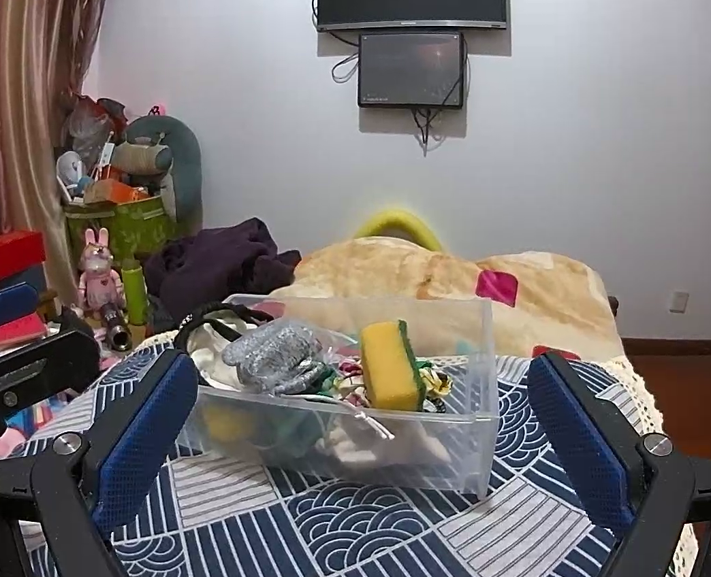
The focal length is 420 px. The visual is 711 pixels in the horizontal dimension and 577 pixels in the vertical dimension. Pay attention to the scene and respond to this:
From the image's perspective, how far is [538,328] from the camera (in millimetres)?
697

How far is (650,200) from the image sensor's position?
1362 mm

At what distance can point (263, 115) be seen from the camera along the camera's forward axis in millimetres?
1668

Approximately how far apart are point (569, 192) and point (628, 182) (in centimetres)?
26.1

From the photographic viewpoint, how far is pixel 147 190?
1.692 m

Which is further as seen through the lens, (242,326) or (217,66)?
(217,66)

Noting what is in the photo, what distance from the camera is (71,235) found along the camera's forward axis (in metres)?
1.574

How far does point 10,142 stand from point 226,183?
1071 mm

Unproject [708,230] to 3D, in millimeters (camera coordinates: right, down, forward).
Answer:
(1506, -199, 1314)

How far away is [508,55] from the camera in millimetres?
1331

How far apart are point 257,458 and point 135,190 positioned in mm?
1647

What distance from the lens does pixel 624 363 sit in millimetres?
375

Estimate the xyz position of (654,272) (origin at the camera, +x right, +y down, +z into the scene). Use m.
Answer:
(1.263, -0.033, 1.454)

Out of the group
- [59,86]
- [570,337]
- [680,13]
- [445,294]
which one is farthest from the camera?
[59,86]

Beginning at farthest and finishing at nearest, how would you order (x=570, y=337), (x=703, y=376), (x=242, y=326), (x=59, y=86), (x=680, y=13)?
(x=59, y=86), (x=703, y=376), (x=680, y=13), (x=570, y=337), (x=242, y=326)

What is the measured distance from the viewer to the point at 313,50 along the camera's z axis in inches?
59.76

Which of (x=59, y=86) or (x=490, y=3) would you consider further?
(x=59, y=86)

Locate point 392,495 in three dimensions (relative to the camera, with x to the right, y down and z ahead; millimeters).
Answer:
(25, 142, 262)

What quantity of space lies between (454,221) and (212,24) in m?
1.412

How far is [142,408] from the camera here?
0.084 m

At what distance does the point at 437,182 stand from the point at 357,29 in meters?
0.694

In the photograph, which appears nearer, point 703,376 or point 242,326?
point 242,326

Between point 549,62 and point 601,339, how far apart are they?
3.768ft
